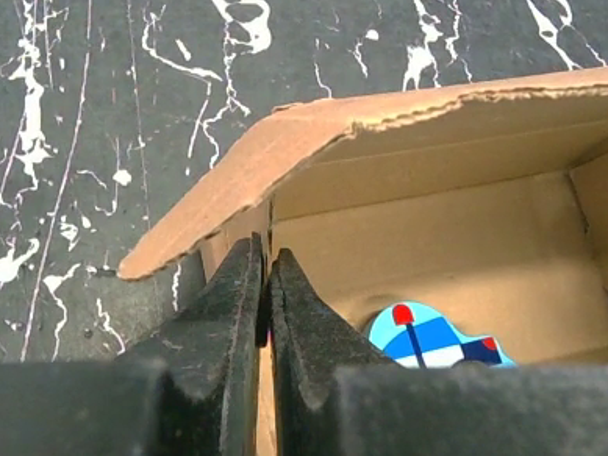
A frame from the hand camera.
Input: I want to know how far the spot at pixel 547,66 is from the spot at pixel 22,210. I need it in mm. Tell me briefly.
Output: Just about 257 millimetres.
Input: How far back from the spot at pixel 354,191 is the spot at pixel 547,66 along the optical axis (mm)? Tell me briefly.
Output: The spot at pixel 547,66 is farther by 72 millimetres.
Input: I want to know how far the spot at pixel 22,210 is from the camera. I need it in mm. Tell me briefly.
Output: 232 millimetres.
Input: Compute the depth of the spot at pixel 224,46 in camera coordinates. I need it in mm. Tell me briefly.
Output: Depth: 270 millimetres.
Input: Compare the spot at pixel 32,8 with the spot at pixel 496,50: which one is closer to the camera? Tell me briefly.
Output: The spot at pixel 32,8 is closer to the camera.
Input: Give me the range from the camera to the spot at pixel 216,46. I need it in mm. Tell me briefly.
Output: Depth: 269 millimetres.
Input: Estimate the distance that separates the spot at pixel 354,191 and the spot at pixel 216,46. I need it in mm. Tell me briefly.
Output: About 94 millimetres apart.
